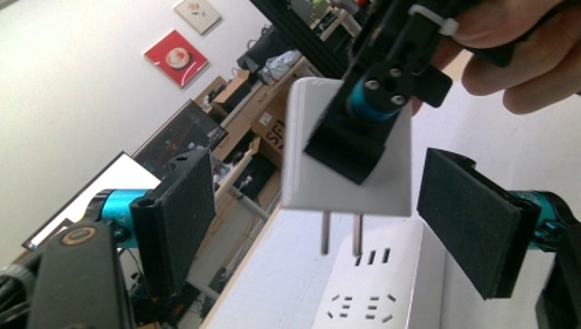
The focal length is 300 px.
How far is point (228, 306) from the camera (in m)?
0.434
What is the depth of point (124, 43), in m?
3.182
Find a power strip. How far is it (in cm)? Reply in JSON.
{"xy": [381, 295], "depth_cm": 19.9}
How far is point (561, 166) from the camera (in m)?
0.198
